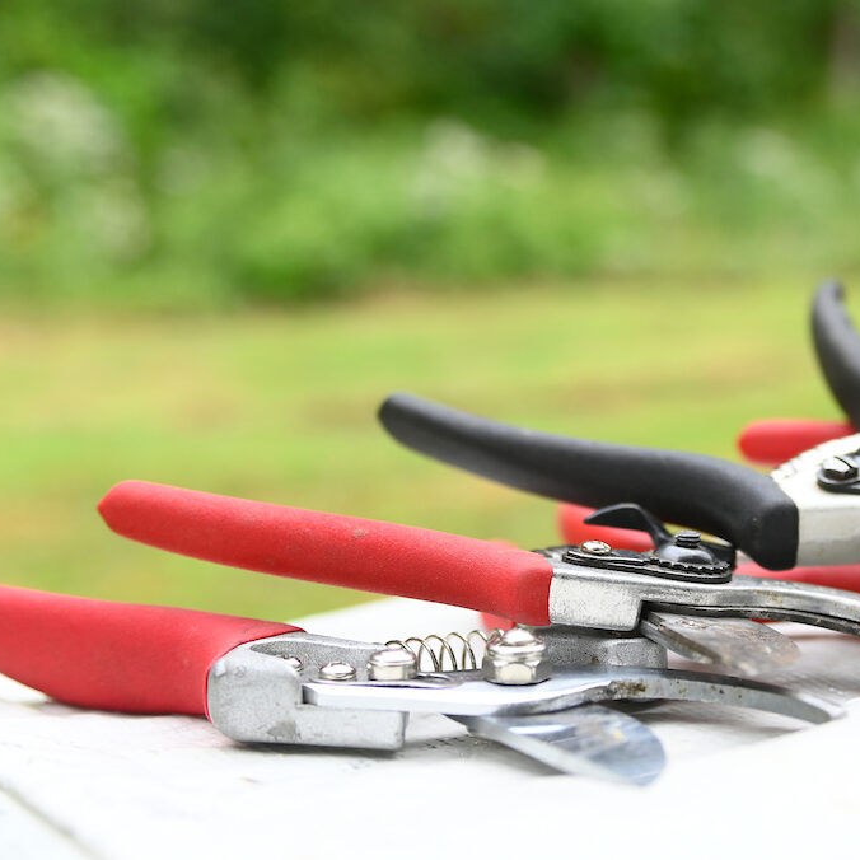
depth reading for the coiled spring	412 mm
depth reading for the black-handled pruning shear at (839, 501)	424 mm
the black rubber grip at (607, 473) depth from viewpoint	439 mm
distance from camera to the red rubber grip at (332, 548)	399 mm
the red-handled pruning shear at (515, 573) depth from viewpoint	387 mm
sensor-to-spot at pixel (232, 711) distance	378 mm
line length the red rubber grip at (332, 548) to the spot at pixel (265, 523)	17 mm
